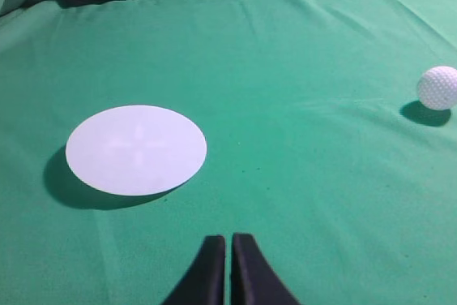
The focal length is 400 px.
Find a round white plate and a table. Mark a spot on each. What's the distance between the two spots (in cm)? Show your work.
Round white plate: pixel (135, 149), depth ≈ 34.5 cm
Table: pixel (304, 165), depth ≈ 33.0 cm
Gap across the image ≈ 14.4 cm
Depth gap = 34.5 - 33.0 = 1.5 cm
Total distance = √(gap across the image² + depth gap²) = √(14.4² + 1.5²) = 14.5 cm
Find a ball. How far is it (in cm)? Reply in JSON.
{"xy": [440, 88], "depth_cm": 35.6}
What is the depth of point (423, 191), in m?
0.30
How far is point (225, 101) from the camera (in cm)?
40.9
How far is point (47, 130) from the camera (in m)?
0.38
